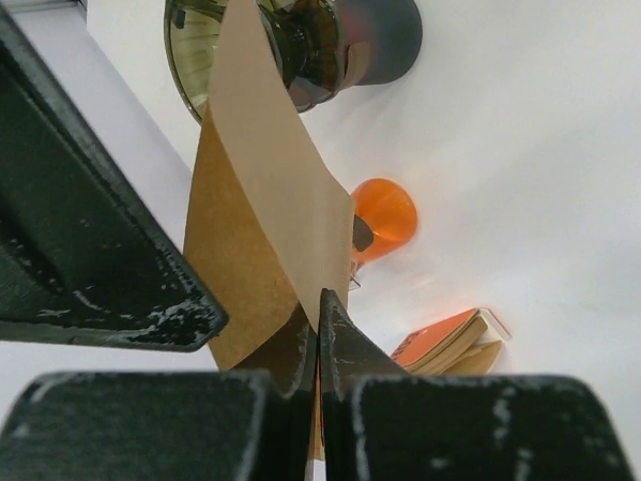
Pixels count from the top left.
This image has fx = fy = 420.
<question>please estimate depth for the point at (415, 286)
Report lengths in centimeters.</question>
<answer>53.8 centimeters</answer>
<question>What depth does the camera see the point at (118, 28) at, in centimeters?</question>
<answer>71.8 centimeters</answer>
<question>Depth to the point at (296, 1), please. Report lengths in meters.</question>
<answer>0.278 meters</answer>
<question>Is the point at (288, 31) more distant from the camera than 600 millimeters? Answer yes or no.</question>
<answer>No</answer>
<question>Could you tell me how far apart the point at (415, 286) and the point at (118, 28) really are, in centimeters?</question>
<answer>65.7 centimeters</answer>
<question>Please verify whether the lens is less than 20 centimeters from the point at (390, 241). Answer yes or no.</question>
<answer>No</answer>
